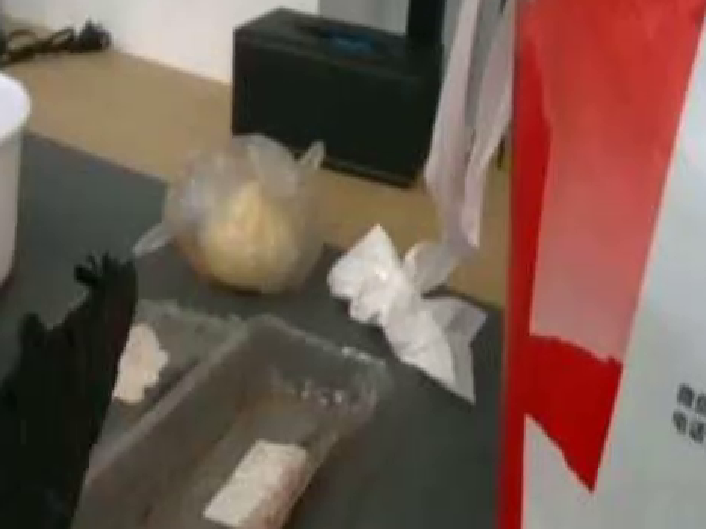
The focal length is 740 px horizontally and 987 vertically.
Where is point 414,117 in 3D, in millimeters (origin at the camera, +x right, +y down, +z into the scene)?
(63, -112, 747)

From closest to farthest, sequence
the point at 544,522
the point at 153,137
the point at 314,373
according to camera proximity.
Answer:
the point at 544,522 < the point at 314,373 < the point at 153,137

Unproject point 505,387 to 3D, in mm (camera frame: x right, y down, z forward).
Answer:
(57, 35, 274)

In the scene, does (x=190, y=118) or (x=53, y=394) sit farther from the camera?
(x=190, y=118)

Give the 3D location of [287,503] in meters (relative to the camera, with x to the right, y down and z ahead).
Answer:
(-0.033, 0.091, 0.372)

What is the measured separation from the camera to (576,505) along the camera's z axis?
0.224 m

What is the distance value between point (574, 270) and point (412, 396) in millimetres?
273

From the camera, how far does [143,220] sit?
63.9 centimetres

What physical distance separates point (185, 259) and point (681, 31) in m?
0.458

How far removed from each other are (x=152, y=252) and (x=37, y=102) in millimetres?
348

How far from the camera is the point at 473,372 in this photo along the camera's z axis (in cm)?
51.8

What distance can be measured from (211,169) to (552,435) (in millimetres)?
397

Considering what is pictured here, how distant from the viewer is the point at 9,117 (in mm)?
550

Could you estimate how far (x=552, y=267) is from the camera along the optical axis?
9.27 inches

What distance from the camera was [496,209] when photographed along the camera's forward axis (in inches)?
29.78

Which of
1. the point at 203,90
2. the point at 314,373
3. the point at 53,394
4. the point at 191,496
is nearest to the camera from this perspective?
the point at 53,394

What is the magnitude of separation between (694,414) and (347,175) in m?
0.602

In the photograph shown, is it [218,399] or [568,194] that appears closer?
[568,194]

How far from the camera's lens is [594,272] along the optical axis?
215 millimetres

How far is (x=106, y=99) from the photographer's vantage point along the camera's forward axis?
34.94 inches

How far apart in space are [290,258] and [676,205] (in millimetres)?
393

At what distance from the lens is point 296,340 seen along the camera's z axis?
47.6 centimetres

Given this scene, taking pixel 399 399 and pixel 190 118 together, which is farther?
pixel 190 118
